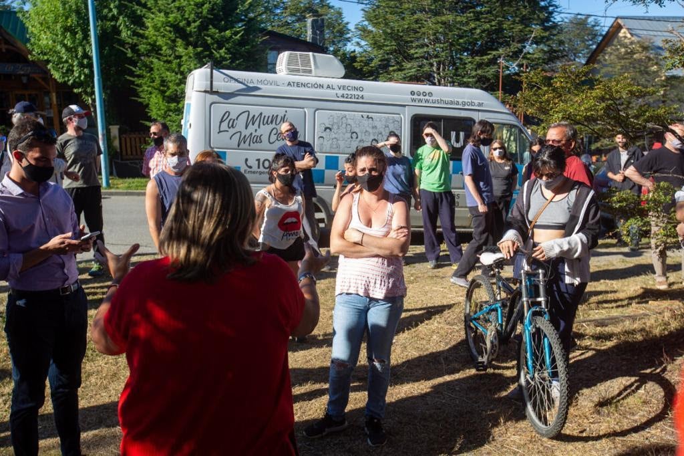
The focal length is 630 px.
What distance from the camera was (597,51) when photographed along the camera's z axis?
37844 mm

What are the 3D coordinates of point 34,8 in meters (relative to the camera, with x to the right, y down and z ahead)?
(-10.86, -7.75, 22.34)

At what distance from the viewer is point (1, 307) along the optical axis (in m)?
6.57

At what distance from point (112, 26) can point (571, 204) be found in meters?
21.4

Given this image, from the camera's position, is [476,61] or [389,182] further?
[476,61]

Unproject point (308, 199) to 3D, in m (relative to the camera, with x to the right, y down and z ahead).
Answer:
(-0.42, -0.36, 7.98)

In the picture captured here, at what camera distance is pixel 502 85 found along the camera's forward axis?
34.9 m

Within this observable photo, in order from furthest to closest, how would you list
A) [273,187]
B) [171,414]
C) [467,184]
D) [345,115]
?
[345,115], [467,184], [273,187], [171,414]

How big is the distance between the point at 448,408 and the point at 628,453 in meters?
1.17

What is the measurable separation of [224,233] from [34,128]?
6.65ft

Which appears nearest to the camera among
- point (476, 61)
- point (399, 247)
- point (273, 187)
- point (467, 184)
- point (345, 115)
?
point (399, 247)

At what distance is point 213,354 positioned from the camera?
1817 mm

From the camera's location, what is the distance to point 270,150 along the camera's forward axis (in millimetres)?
9609

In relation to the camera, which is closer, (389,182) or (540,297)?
(540,297)

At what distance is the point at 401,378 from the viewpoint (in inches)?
196

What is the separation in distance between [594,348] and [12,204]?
14.7 ft

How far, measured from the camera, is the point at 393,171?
8.39 meters

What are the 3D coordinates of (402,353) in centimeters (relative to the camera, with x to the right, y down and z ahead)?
(53, 109, 550)

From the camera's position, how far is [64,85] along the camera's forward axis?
25.4 meters

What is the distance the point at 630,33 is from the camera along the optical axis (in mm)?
31609

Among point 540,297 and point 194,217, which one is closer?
point 194,217

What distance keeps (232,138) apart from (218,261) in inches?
308

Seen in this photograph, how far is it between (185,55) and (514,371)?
1773 cm
